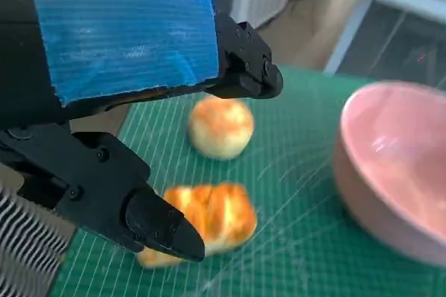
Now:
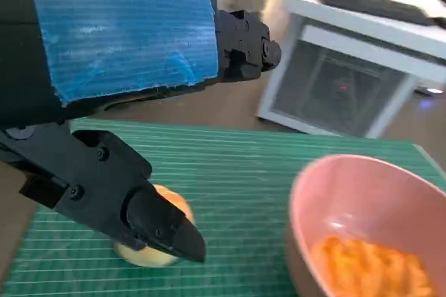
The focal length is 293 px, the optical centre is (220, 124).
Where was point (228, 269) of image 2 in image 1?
[281, 179]
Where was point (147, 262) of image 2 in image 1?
[215, 158]
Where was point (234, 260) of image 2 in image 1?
[286, 174]
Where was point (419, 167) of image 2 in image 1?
out of view
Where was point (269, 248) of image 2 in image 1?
[318, 171]
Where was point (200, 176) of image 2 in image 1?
[263, 107]
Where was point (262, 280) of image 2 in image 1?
[309, 192]
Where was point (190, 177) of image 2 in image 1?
[254, 107]
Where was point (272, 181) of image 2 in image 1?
[328, 121]
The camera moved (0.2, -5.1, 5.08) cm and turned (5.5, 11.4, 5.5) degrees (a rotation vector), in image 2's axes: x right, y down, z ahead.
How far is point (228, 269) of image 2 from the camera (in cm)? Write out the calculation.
Match in image 1: (281, 179)
Lens distortion: small
With the camera's turn undone = (281, 179) rotated by (-5.5, -11.4, -5.5) degrees = (229, 204)
Disparity in y = 204 - 269 = -65 px
Pixels from centre = 204 - 124 = 80 px
Depth = (focal length * move down - pixels from centre * move ahead) / disparity = (293 * (-5.1) - 80 * 5.08) / (-65) = (-1494.3 - 406.4) / (-65) = -1900.7 / (-65) = 29.2 cm
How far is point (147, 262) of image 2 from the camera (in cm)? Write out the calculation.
Match in image 1: (215, 158)
Lens distortion: small
With the camera's turn undone = (215, 158) rotated by (-5.5, -11.4, -5.5) degrees = (160, 191)
Disparity in y = 191 - 262 = -71 px
Pixels from centre = 191 - 124 = 67 px
Depth = (focal length * move down - pixels from centre * move ahead) / disparity = (293 * (-5.1) - 67 * 5.08) / (-71) = (-1494.3 - 340.36) / (-71) = -1834.66 / (-71) = 25.8 cm
